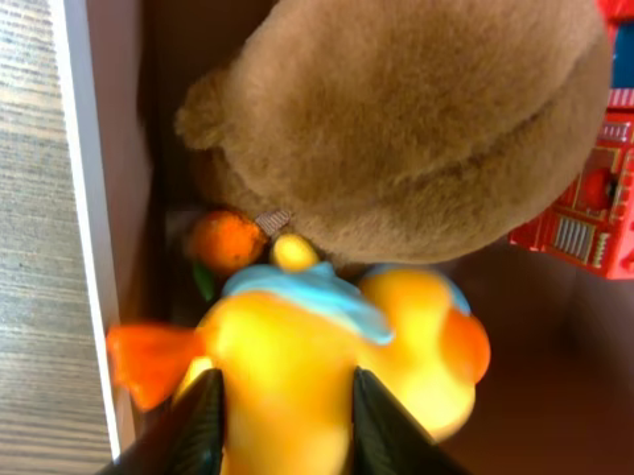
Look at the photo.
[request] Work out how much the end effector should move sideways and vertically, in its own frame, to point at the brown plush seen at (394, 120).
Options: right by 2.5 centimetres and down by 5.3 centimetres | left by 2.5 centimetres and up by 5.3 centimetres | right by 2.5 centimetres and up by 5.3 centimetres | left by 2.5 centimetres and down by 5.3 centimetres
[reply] right by 2.5 centimetres and up by 5.3 centimetres
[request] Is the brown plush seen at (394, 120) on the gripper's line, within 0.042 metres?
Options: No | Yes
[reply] No
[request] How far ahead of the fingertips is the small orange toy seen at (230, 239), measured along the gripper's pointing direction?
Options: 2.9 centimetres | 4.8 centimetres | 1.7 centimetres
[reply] 4.8 centimetres
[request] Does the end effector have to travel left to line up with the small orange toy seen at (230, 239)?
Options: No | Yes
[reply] Yes
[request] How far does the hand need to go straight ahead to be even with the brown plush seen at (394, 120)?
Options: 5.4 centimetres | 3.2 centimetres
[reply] 3.2 centimetres
